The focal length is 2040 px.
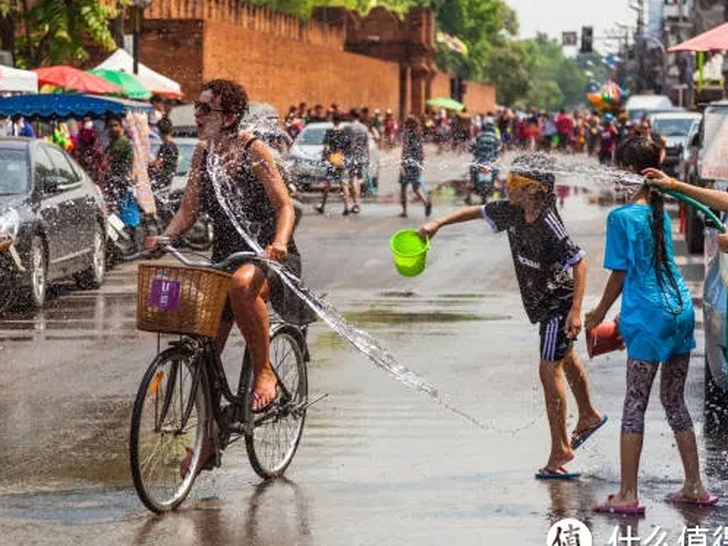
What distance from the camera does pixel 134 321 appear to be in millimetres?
17561

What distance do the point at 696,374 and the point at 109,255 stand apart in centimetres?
1141

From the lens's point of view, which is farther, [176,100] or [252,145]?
[176,100]

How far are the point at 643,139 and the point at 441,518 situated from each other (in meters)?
1.97

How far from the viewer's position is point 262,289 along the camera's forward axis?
9.23 meters

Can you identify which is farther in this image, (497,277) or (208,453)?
(497,277)

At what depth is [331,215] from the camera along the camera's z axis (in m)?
35.5

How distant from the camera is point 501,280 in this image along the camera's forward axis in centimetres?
2176

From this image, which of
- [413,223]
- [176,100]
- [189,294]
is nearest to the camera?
[189,294]

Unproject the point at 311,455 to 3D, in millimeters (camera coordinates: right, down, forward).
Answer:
(-269, 933, 10392)

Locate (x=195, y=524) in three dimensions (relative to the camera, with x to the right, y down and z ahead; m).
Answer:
(-0.71, 1.06, 8.58)

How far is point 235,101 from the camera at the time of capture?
9570 millimetres

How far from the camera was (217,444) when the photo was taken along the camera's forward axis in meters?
9.23

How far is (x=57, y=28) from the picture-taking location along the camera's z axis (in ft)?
120

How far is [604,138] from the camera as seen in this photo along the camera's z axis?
205 ft

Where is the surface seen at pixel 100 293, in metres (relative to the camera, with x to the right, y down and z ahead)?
(-2.66, 0.21, 20.54)

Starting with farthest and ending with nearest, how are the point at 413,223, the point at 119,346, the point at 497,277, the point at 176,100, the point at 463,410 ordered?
the point at 176,100 → the point at 413,223 → the point at 497,277 → the point at 119,346 → the point at 463,410

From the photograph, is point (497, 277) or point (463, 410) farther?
point (497, 277)

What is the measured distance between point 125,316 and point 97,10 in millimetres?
19274

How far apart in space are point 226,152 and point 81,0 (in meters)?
27.6

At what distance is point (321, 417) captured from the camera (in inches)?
461

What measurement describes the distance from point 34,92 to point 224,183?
852 inches

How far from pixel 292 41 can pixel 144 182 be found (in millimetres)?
39312
